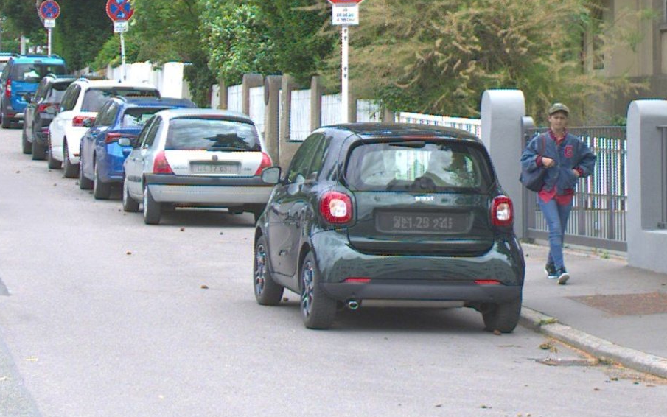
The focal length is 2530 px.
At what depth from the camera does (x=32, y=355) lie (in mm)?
16875

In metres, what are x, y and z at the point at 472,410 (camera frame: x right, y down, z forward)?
(0.80, 1.15, 14.51)

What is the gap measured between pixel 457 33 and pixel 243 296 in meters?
13.5

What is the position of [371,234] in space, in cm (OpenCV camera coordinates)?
(28, 19, 1878)

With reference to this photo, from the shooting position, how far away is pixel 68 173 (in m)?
43.4

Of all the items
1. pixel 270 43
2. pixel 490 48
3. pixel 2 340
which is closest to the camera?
pixel 2 340

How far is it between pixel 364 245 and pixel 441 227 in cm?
60

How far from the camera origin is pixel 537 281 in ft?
76.2

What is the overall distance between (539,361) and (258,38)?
3261 cm

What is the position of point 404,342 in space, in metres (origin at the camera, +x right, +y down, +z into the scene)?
(0.52, 0.98, 18.65)

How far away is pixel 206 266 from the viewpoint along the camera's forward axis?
25132 millimetres

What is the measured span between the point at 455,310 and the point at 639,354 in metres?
1.66

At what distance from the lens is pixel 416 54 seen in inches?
1342

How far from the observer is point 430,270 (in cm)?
1869

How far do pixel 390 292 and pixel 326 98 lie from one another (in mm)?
22859

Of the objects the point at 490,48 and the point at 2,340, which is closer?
the point at 2,340

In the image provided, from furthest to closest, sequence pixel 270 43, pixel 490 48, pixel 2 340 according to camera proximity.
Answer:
pixel 270 43, pixel 490 48, pixel 2 340

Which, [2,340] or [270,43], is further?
[270,43]

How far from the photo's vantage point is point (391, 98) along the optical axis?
1400 inches

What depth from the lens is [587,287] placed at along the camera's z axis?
2243 cm

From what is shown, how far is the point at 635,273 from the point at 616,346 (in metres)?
5.55

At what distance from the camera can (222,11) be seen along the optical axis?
169 ft
